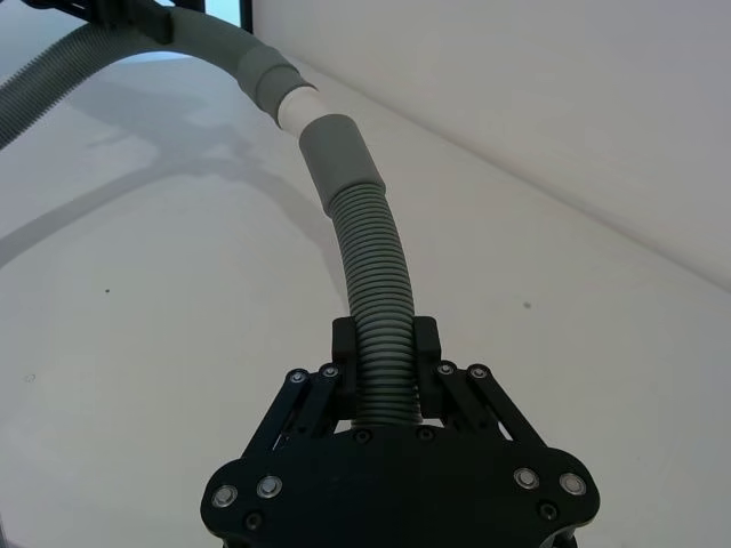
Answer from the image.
**So how far is the plain cuff located at 337,161 from point 49,529?**
The Euclidean distance from the plain cuff located at 337,161 to point 49,529 measures 209 mm.

**How far does point 49,529 lie from the point of view of this shot?**
Along the camera's viewing axis, point 49,529 is 201 mm out.

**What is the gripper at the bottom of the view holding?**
A grey corrugated hose

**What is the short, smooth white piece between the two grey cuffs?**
It looks like a white tube-shaped connector joining the two hose ends.

**Is the plain cuff located at 337,161 nearer than 440 mm to the camera or not?**
Yes.

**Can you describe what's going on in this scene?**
A black gripper in the foreground holds a ribbed grey hose that ends in a smooth cuff. A white piece links that cuff to another grey hose, which curves away to the upper left near more black hardware. The background is a plain pale surface with a few small marks and soft shadows.

